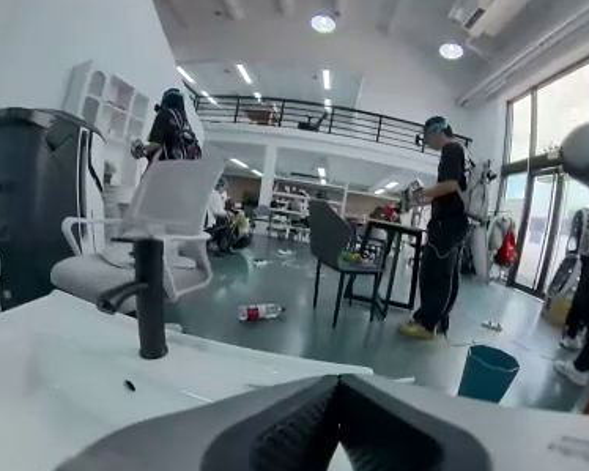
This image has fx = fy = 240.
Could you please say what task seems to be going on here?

People wearing headgear and backpacks seem to be working with handheld devices around a large room.

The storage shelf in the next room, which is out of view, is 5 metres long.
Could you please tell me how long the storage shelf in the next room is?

5 metres

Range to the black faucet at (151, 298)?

0.31 m

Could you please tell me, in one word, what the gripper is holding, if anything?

Nothing

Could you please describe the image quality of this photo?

Slightly blurry, with wide-angle distortion

